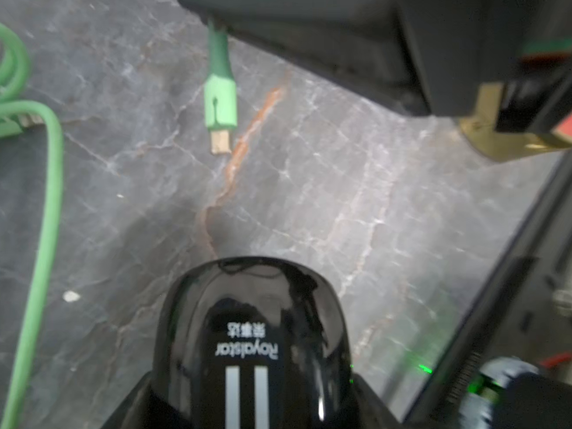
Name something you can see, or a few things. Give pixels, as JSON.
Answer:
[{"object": "black electric shaver", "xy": [250, 359]}]

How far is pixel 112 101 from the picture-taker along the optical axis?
0.379 feet

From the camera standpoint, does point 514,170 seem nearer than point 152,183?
No

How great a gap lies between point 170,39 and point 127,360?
131 mm

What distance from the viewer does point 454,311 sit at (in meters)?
0.192

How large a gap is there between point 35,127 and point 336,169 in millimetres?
137

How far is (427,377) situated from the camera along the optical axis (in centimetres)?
17.8

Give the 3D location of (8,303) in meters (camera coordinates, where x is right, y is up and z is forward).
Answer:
(-0.100, -0.030, 0.094)

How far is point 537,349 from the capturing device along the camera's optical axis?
7.93 inches

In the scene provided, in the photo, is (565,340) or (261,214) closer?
(261,214)

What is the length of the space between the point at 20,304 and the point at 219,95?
0.326 ft

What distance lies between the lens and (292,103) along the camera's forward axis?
154 millimetres

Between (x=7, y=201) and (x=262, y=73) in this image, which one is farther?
(x=262, y=73)

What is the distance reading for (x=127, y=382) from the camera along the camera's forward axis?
109 mm

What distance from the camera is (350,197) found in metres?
0.166

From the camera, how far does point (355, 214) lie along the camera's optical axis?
6.52 inches

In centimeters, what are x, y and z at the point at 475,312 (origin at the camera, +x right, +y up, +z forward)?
(11.6, -5.7, 19.7)

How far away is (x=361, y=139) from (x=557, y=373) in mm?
185
